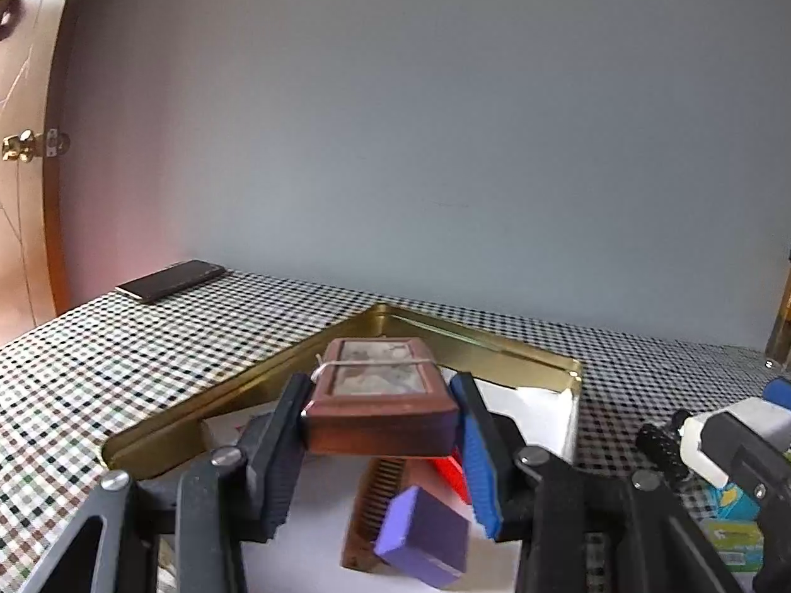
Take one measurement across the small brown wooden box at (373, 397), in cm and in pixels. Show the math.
Real span ≈ 3.9 cm
Opposite edges: (309, 397), (452, 397)
Span in pixels = 452 − 309 = 143 px
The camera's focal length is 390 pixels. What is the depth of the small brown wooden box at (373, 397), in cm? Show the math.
Depth = focal length × real span / span in pixels = 390 × 3.9 / 143 = 10.6 cm
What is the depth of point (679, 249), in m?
0.442
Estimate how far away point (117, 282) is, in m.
0.654
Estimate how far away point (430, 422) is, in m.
0.094
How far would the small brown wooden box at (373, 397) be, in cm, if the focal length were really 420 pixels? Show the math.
Depth = focal length × real span / span in pixels = 420 × 3.9 / 143 = 11.5 cm
